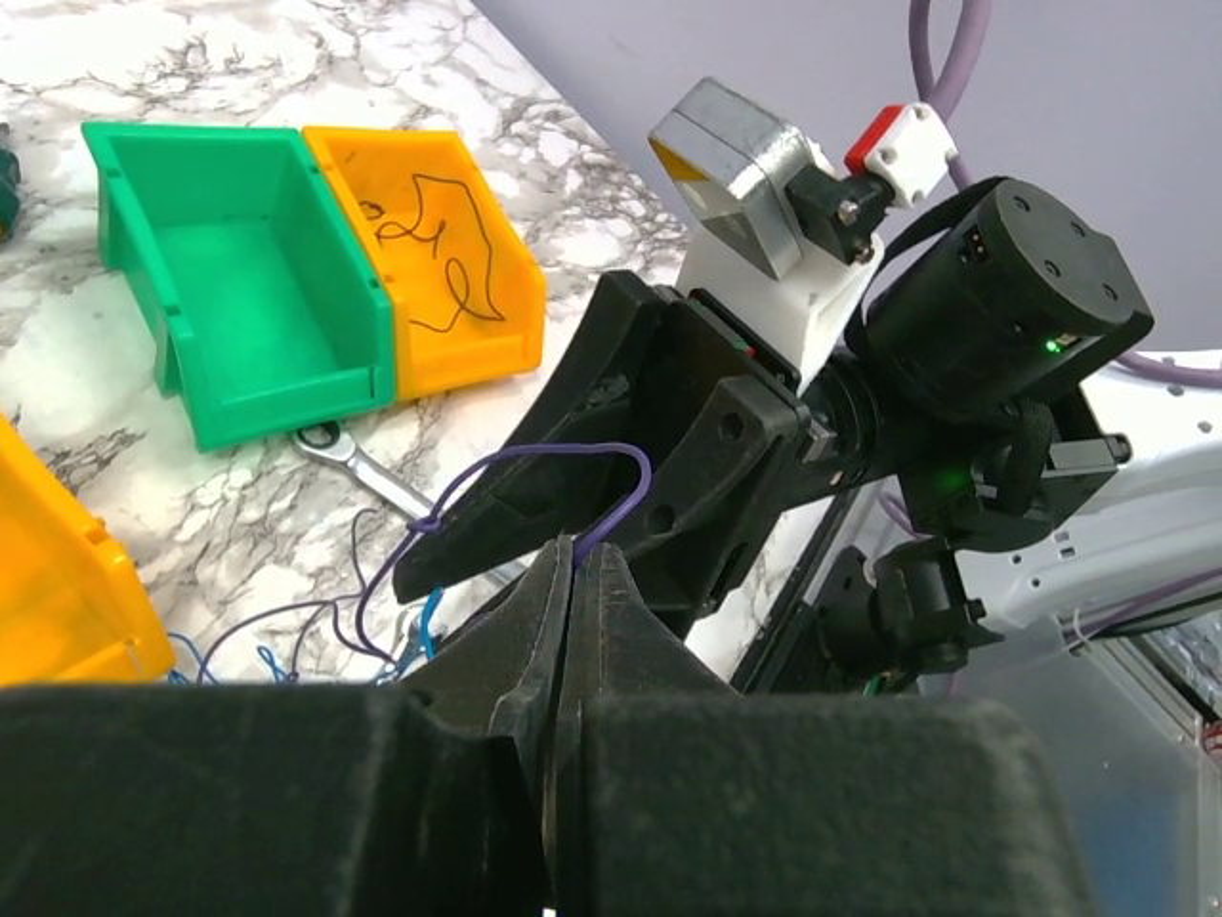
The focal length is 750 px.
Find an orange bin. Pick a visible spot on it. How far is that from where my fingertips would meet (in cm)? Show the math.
Where the fingertips would meet: at (584, 562), depth ~ 14.9 cm
Orange bin: at (464, 285), depth ~ 57.0 cm
Forward = object depth - fingertip depth = 57.0 - 14.9 = 42.1 cm
Right of the fingertips ~ -10.9 cm
Down from the fingertips ~ -15.7 cm
Total distance = sqrt(forward**2 + right**2 + down**2) = sqrt(42.1**2 + (-10.9)**2 + (-15.7)**2) = 46.2 cm
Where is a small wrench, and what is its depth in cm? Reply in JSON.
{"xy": [329, 444], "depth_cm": 46.3}
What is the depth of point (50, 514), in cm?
31.4
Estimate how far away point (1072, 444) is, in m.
0.292
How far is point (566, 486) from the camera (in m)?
0.253
